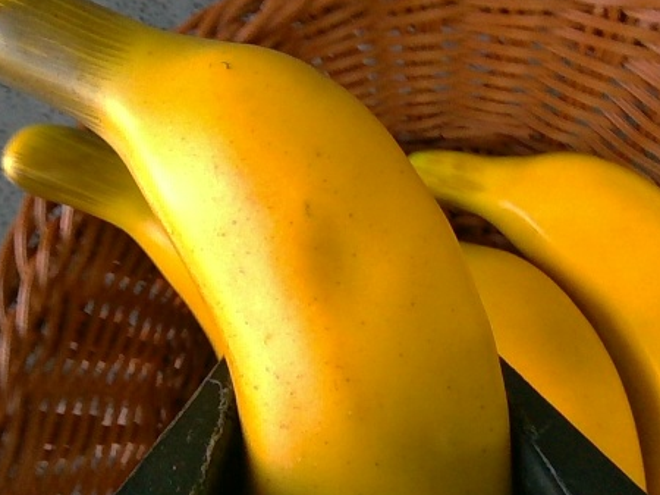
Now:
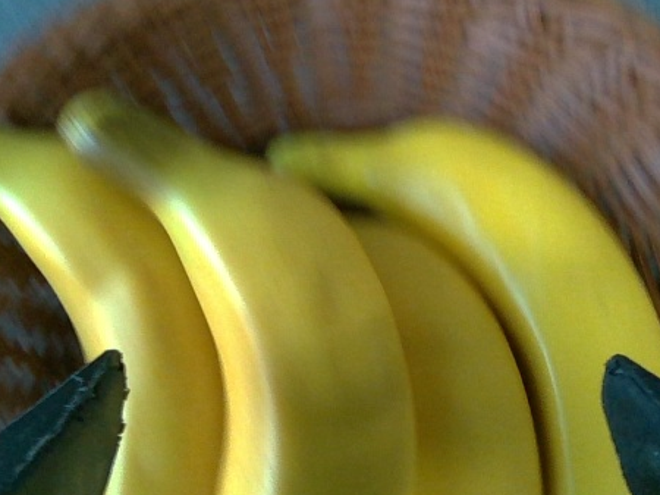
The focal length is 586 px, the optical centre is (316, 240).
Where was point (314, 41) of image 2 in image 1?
[458, 47]
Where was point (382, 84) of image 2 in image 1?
[518, 96]
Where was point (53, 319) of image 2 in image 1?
[170, 311]
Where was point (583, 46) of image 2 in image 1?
out of view
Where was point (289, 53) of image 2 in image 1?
[430, 57]
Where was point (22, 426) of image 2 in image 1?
on the gripper
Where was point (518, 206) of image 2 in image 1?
out of view
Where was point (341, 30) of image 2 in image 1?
[489, 38]
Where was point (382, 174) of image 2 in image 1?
[529, 200]
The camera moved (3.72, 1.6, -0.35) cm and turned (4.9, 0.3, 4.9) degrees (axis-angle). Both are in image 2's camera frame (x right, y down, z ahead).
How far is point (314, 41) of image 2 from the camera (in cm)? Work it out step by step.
In image 1: (458, 47)
Lens distortion: small
With the camera's turn undone = (458, 47) rotated by (-4.9, -0.3, -4.9) degrees = (437, 90)
Disparity in x = 437 - 314 = 123 px
Pixels from centre = 437 - 316 = 121 px
Depth = (focal length * move right - pixels from centre * move ahead) / disparity = (586 * 3.72 - 121 * (-0.35)) / 123 = (2179.92 - (-42.35)) / 123 = 2222.27 / 123 = 18.1 cm
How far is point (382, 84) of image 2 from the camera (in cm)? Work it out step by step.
In image 1: (518, 96)
Lens distortion: small
With the camera's turn undone = (518, 96) rotated by (-4.9, -0.3, -4.9) degrees = (500, 132)
Disparity in x = 500 - 382 = 118 px
Pixels from centre = 500 - 316 = 184 px
Depth = (focal length * move right - pixels from centre * move ahead) / disparity = (586 * 3.72 - 184 * (-0.35)) / 118 = (2179.92 - (-64.4)) / 118 = 2244.32 / 118 = 19.0 cm
